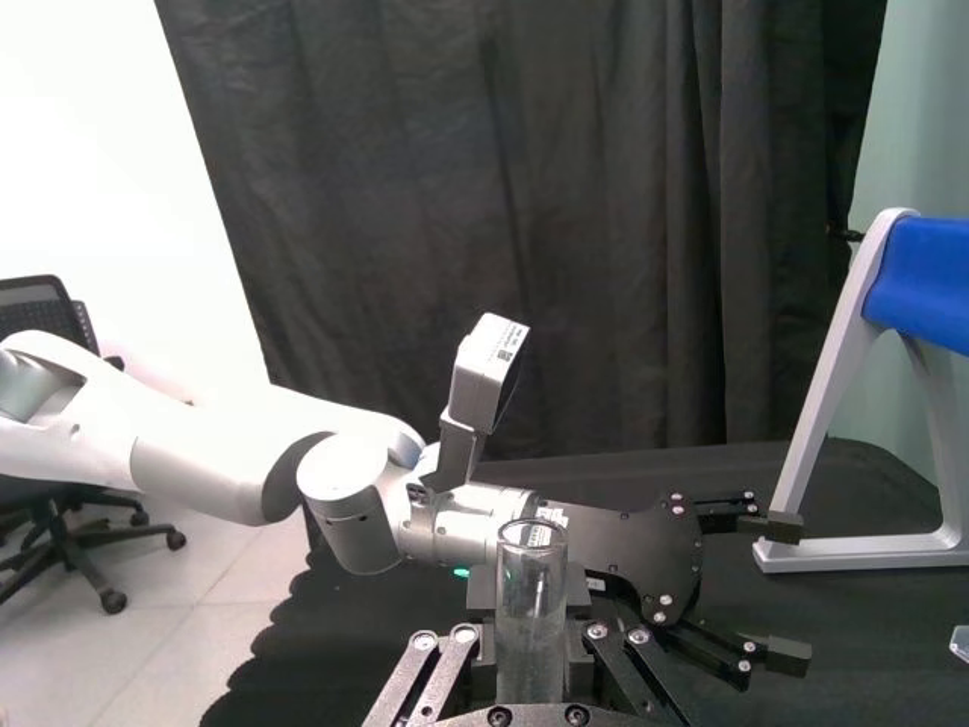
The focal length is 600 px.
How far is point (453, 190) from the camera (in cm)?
117.0
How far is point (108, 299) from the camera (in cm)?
217.7
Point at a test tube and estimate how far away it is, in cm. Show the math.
Position in the image: (533, 553)
Opposite edges: (497, 611), (564, 612)
Apparent span = sqrt((564 - 497)^2 + (612 - 611)^2) = 67 px
True span: about 1.6 cm
Depth = focal length * true span / apparent span = 600 * 1.6 / 67 = 14.3 cm
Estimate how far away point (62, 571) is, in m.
2.006
